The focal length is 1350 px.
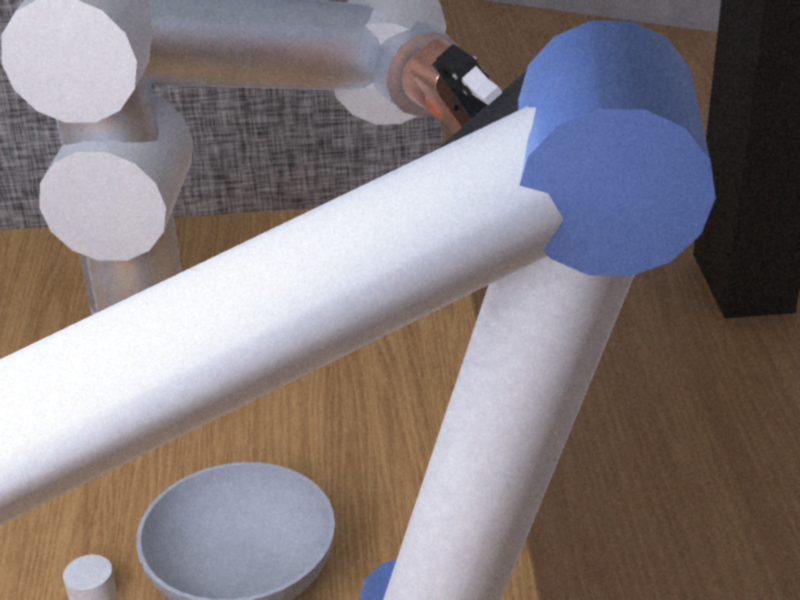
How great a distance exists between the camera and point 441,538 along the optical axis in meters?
0.634

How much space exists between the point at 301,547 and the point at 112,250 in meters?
0.250

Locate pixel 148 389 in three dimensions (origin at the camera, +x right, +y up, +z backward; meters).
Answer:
(-0.091, -0.032, -0.489)

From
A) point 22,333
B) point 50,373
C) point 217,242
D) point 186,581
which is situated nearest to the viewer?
point 50,373

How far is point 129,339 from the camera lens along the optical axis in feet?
1.614

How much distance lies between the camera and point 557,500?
2.035 m

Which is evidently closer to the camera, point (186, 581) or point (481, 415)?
point (481, 415)

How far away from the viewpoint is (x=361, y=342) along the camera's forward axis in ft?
1.690

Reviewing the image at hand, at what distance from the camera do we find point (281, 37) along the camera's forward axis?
3.273 feet

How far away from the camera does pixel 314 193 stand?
1508mm

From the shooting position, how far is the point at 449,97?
38.56 inches

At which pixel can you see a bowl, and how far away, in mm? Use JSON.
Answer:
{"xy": [236, 534], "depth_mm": 949}

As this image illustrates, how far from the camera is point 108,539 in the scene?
956 millimetres

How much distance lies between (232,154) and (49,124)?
0.642 ft

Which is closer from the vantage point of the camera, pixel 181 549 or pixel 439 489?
pixel 439 489

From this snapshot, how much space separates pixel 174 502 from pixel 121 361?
1.531ft

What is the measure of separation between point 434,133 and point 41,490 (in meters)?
1.027

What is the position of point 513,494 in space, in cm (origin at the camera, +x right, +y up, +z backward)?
(5.1, -8.8, -61.0)
